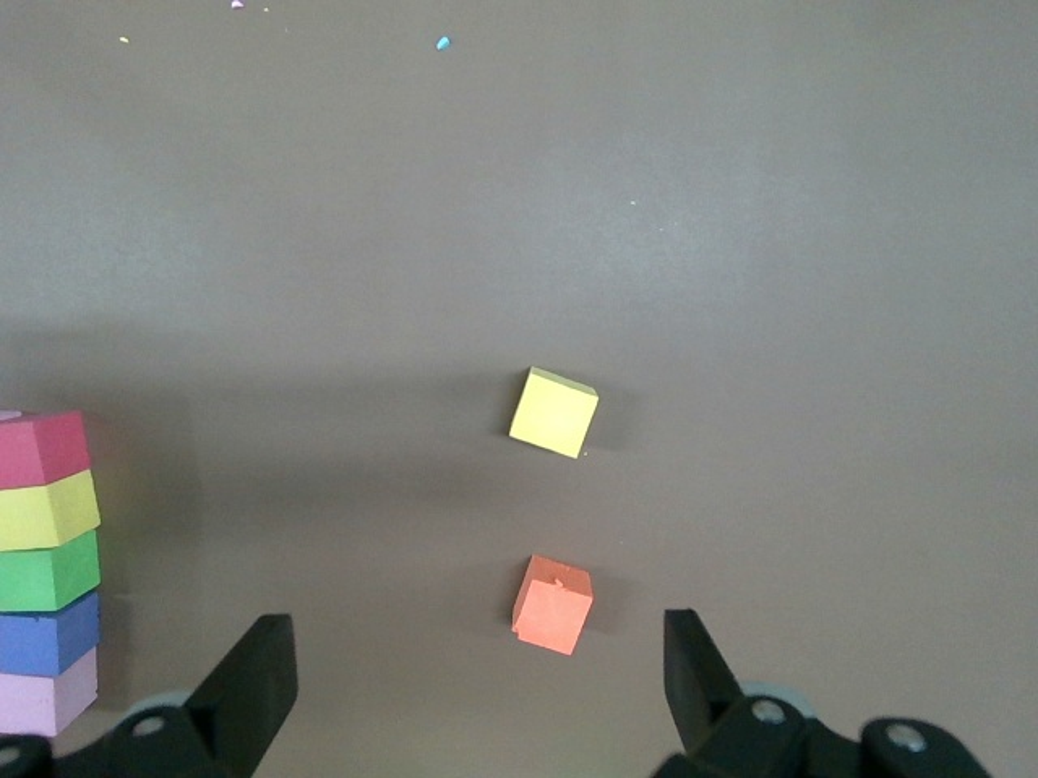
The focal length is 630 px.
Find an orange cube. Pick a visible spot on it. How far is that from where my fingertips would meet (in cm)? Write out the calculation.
Where the fingertips would meet: pixel (481, 619), depth ≈ 16.4 cm
Orange cube: pixel (553, 603), depth ≈ 57.1 cm
Ahead = object depth - fingertip depth = 57.1 - 16.4 = 40.7 cm
Right of the fingertips ≈ 3.9 cm
Down from the fingertips ≈ 13.4 cm
Straight-line distance = √(ahead² + right² + down²) = √(40.7² + 3.9² + 13.4²) = 43.0 cm
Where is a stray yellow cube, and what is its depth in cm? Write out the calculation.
Pixel: (557, 406)
Edge pixels: (519, 401), (589, 424)
Size in the image = √((589 - 519)² + (424 - 401)²) = 74 px
Real size ≈ 6.3 cm
Distance from the camera = focal length · real size / size in the image = 630 · 6.3 / 74 = 53.6 cm
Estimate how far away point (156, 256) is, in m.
0.59
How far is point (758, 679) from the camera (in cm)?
64.2
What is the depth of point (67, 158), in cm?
57.9
